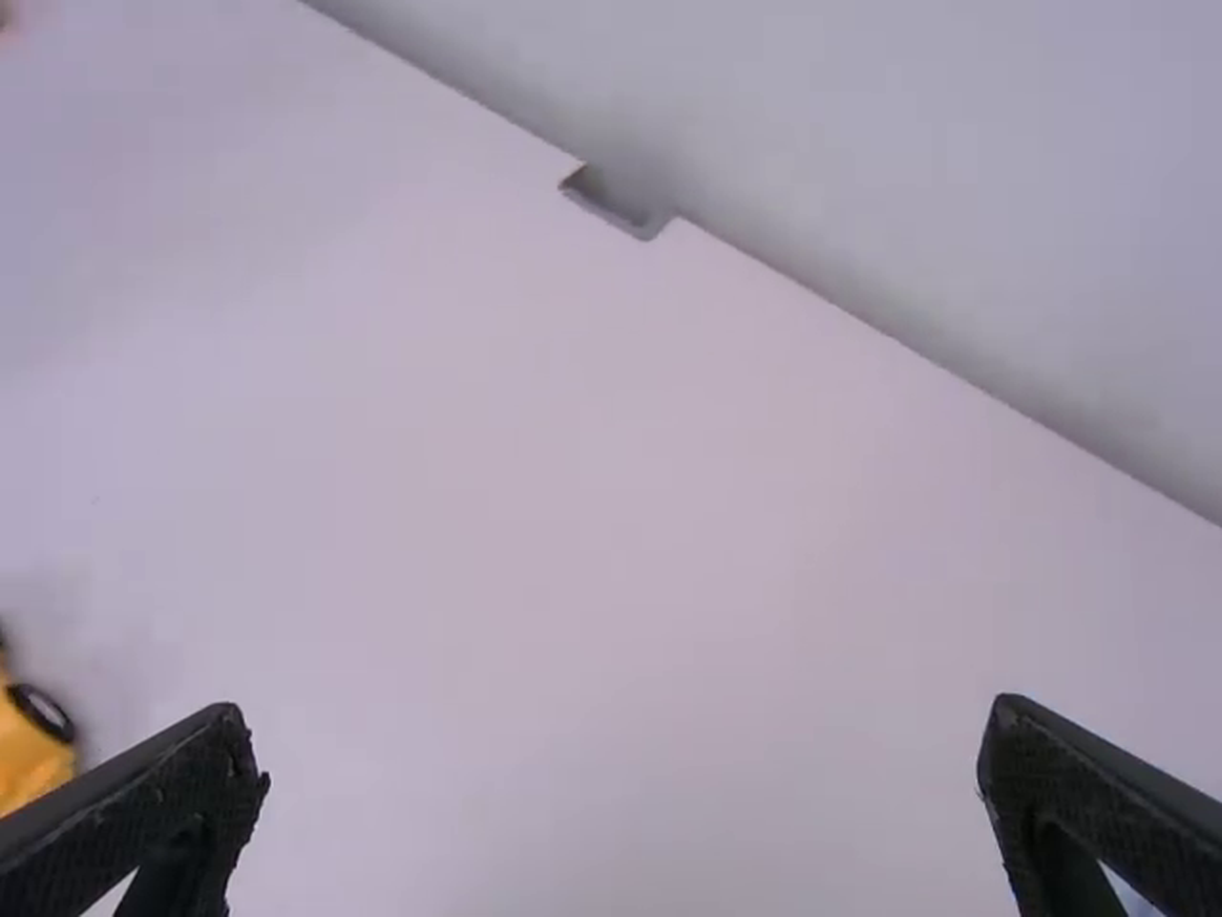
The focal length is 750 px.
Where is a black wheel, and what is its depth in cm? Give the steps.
Pixel: (41, 707)
Edge pixels: (9, 685), (76, 736)
Span in the image = sqrt((76 - 9)^2 + (736 - 685)^2) = 84 px
Physical span: about 3.1 cm
Distance = focal length * physical span / span in the image = 750 * 3.1 / 84 = 27.7 cm
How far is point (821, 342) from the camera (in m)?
0.388
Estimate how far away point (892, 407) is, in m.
0.371
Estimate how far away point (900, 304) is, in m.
0.404
